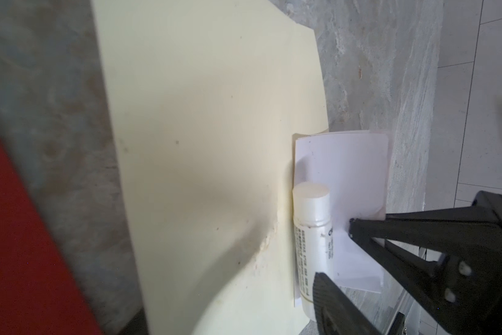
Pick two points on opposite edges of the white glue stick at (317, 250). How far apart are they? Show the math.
Actual span ≈ 2.4 cm
Edges: (296, 252), (332, 250)
Span in the image = sqrt((332 - 296)^2 + (252 - 250)^2) = 36 px
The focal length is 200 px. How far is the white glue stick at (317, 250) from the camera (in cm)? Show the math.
Depth = focal length * actual span / span in the image = 200 * 2.4 / 36 = 13.3 cm
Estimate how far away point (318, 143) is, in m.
0.14
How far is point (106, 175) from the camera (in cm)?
7.4
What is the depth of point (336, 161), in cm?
14.6
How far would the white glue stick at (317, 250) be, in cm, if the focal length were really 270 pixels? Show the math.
Depth = focal length * actual span / span in the image = 270 * 2.4 / 36 = 18.0 cm
